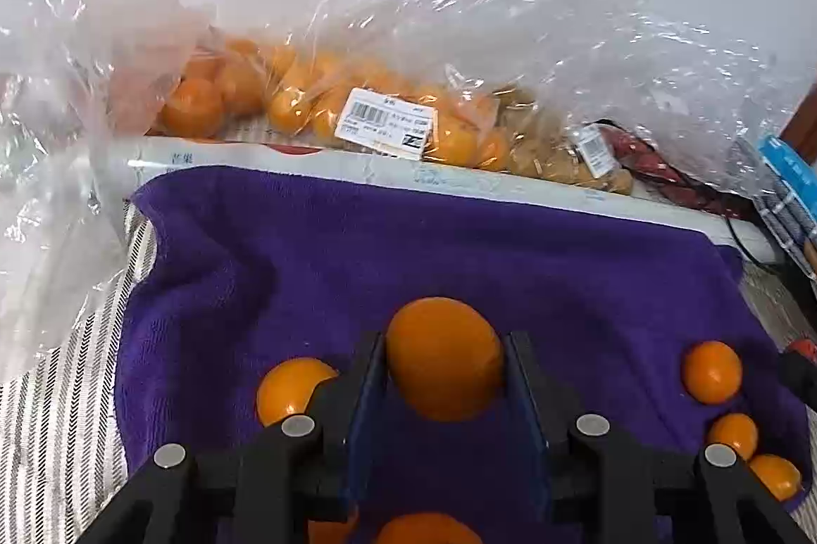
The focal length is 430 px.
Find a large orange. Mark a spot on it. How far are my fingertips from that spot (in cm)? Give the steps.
Where the fingertips would meet: at (441, 346), depth ≈ 13.1 cm
Large orange: at (444, 350), depth ≈ 10.8 cm
Forward = object depth − fingertip depth = 10.8 − 13.1 = -2.3 cm
Right of the fingertips ≈ 0.1 cm
Down from the fingertips ≈ -0.5 cm
Distance = √(forward² + right² + down²) = √((-2.3)² + 0.1² + (-0.5)²) = 2.4 cm
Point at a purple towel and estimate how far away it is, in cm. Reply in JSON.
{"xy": [272, 267], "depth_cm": 18.9}
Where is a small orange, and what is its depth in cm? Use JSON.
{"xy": [733, 429], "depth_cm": 18.1}
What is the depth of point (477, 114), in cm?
28.3
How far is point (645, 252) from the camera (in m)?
0.266
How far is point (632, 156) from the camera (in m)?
0.368
